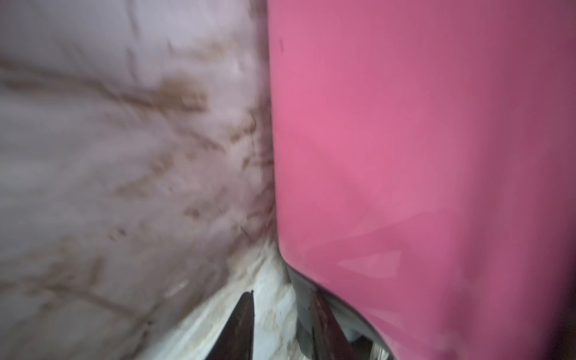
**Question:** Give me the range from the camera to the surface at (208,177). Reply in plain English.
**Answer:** Roughly 87 millimeters from the viewpoint.

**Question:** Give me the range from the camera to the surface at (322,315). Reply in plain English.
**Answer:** Roughly 77 millimeters from the viewpoint.

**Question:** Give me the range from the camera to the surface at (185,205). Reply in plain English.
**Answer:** Roughly 81 millimeters from the viewpoint.

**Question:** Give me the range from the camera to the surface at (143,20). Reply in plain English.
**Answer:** Roughly 63 millimeters from the viewpoint.

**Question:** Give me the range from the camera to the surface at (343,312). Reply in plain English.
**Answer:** Roughly 101 millimeters from the viewpoint.

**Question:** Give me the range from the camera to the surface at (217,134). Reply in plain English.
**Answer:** Roughly 86 millimeters from the viewpoint.

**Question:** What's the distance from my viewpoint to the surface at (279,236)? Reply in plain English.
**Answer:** Maybe 115 millimeters.

